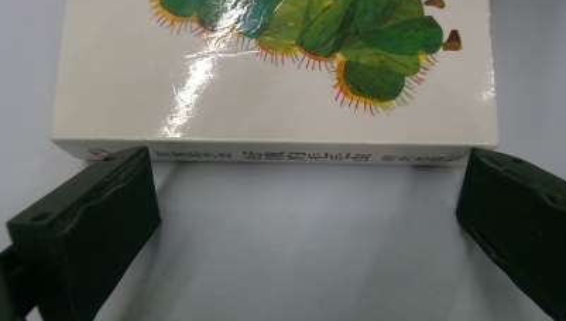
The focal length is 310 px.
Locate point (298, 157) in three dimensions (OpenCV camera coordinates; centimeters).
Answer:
(0.5, -0.1, 9.5)

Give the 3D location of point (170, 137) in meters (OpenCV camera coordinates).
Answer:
(-0.032, -0.006, 0.087)

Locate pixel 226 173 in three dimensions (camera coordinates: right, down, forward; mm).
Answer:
(-18, 4, 100)

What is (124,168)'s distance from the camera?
7.1 cm

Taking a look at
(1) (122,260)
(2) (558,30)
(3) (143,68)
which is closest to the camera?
(1) (122,260)

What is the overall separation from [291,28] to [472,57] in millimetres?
58

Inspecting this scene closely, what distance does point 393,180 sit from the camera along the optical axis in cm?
9.9

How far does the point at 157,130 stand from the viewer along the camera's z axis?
0.278 feet

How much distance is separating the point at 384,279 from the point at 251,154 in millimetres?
53

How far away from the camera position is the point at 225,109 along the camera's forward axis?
0.090 m

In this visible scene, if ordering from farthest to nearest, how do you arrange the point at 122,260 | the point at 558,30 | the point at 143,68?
the point at 558,30, the point at 143,68, the point at 122,260

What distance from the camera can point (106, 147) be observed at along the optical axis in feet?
0.280

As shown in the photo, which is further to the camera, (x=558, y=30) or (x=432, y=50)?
(x=558, y=30)

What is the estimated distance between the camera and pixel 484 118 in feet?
0.293

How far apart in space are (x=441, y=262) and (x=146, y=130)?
92 millimetres

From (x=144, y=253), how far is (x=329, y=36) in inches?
3.42

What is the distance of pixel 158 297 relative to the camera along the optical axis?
0.085 meters

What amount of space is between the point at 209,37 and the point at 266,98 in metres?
0.027

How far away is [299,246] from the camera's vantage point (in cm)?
9.1

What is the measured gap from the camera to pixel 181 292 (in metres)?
0.086

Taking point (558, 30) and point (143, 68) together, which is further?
point (558, 30)

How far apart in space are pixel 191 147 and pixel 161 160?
0.015 meters
